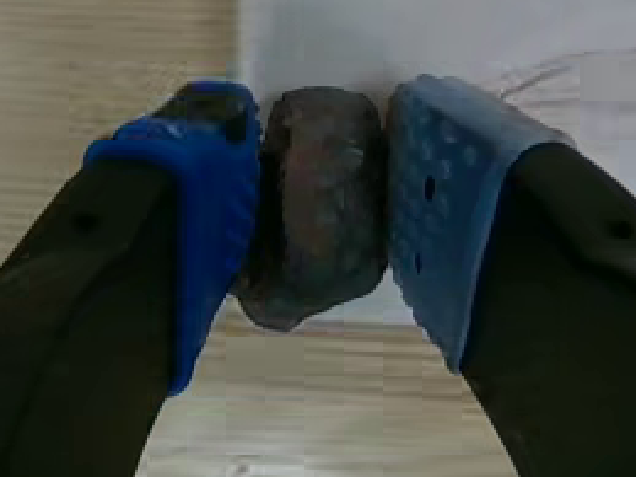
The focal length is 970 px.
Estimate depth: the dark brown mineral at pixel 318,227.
12.7 cm

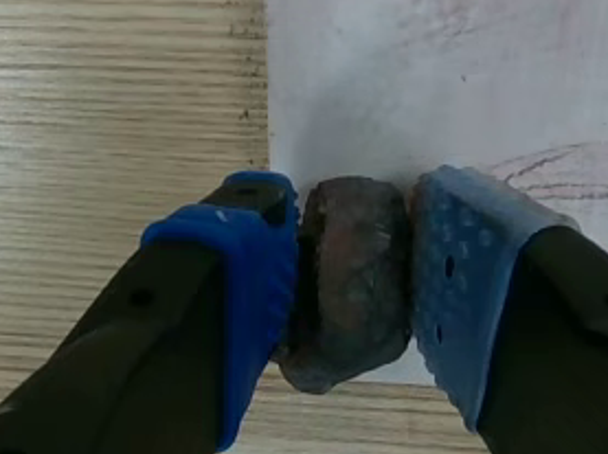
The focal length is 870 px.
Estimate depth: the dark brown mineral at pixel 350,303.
12.9 cm

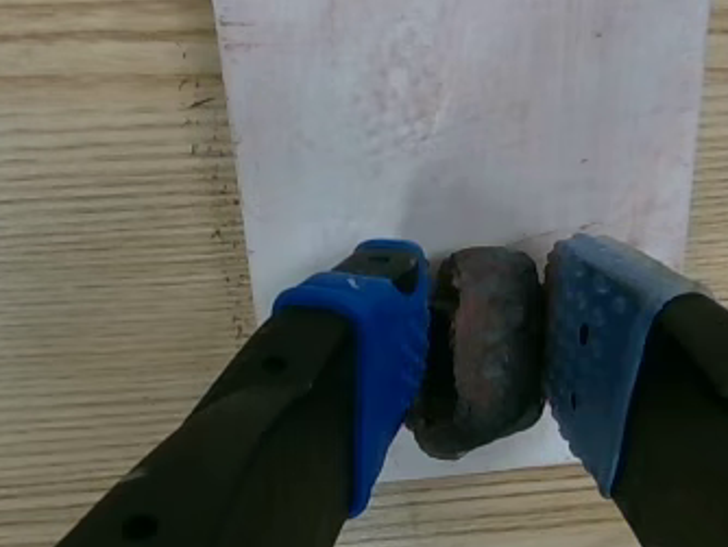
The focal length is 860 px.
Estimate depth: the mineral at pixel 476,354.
12.7 cm

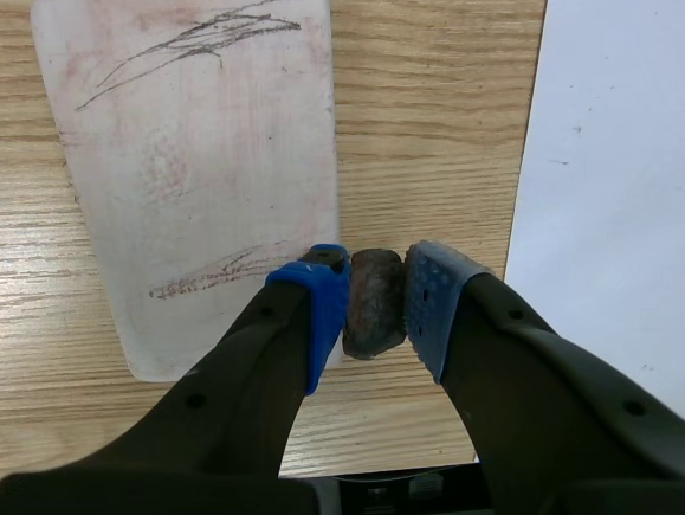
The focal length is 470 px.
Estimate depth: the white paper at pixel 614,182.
12.4 cm

